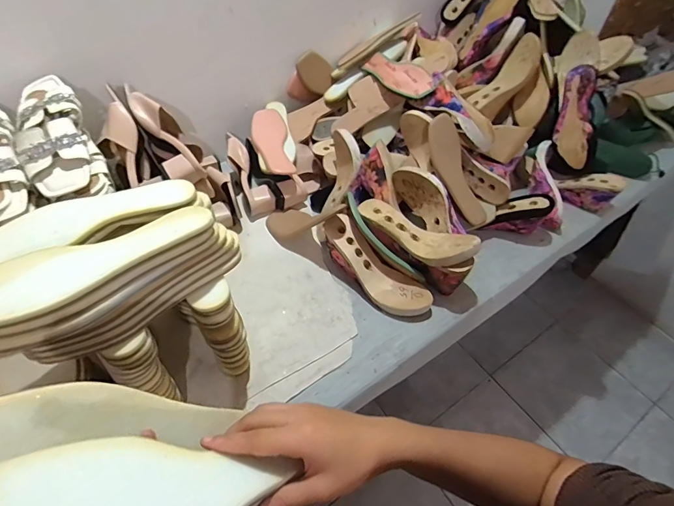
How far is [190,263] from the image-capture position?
45.3cm

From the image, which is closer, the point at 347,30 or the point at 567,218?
the point at 567,218

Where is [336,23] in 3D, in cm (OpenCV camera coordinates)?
(-0.2, -57.3, 97.6)

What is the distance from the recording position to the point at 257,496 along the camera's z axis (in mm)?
281

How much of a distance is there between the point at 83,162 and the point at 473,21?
3.190ft

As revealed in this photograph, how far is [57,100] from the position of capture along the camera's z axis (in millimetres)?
637

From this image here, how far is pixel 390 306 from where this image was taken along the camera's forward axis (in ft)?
2.345

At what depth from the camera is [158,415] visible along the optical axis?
30.4cm

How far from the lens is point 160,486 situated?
253 mm

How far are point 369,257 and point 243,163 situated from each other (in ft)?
1.246

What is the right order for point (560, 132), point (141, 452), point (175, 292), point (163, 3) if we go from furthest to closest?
1. point (560, 132)
2. point (163, 3)
3. point (175, 292)
4. point (141, 452)

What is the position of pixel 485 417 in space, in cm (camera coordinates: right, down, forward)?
(48.2, 53.2, 126.5)

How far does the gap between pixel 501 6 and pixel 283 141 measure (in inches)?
24.53

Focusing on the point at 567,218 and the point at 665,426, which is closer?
the point at 567,218

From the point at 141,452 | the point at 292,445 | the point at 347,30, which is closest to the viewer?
the point at 141,452

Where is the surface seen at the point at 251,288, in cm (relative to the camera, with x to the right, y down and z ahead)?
(-16.5, 6.9, 75.8)

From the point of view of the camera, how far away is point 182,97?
0.885 m

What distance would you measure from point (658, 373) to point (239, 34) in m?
1.686

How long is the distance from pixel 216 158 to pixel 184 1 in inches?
12.73

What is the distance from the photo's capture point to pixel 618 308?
4.977 ft

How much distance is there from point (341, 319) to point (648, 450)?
1213 mm

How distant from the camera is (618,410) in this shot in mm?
1300

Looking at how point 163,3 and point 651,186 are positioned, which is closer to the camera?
point 163,3
